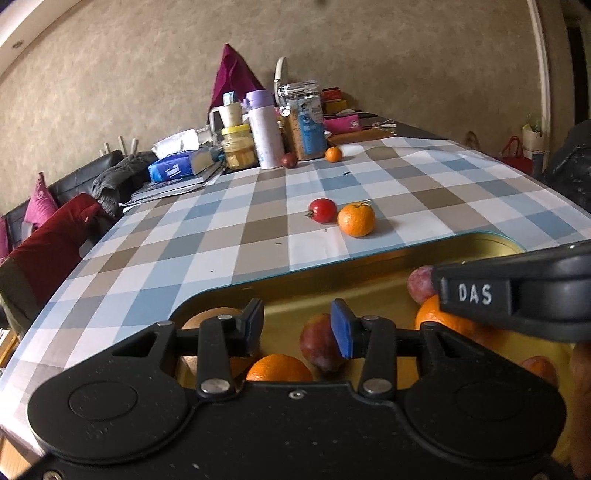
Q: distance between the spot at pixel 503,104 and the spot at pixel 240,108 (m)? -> 2.072
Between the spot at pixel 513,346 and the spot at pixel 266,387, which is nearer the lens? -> spot at pixel 266,387
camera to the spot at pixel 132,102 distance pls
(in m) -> 1.470
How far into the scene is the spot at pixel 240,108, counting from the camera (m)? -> 0.704
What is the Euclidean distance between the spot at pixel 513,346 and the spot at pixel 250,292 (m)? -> 0.215
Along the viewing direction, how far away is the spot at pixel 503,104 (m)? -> 1.511
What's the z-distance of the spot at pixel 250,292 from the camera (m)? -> 0.224
